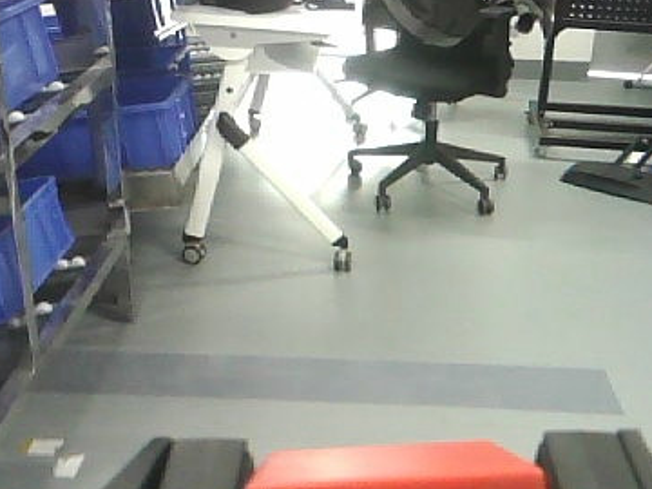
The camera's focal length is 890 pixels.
sensor-to-point at 636,319 distance (meters) ... 2.4
camera range to the point at 118,480 (meters) ... 0.1
the point at 401,355 ↔ the point at 163,120 distance (meters) ... 0.8
the point at 372,62 farther than the point at 256,323 by (meters) ... 0.7
the point at 401,355 distance to camera (meters) ... 2.2
